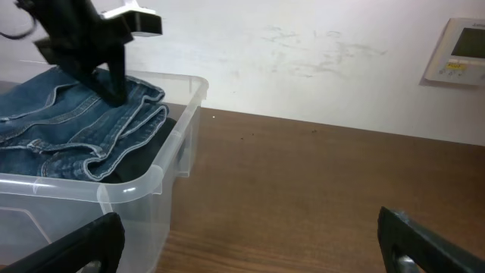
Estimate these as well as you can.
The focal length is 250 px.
Operator: what sideways move puts the gripper in line with the blue garment at 70,135?
Robot: 17.1 cm left.
Operator: what sideways move puts the gripper in line with the container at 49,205?
Robot: 14.3 cm left.
Operator: what sideways move puts the gripper in line with the black garment at 133,166?
Robot: 11.1 cm left.
Operator: How far does the camera sit from the container?
Robot: 18.3 cm.
Operator: Distance of the black garment at 133,166 from the lens?
Robot: 25.3 cm.
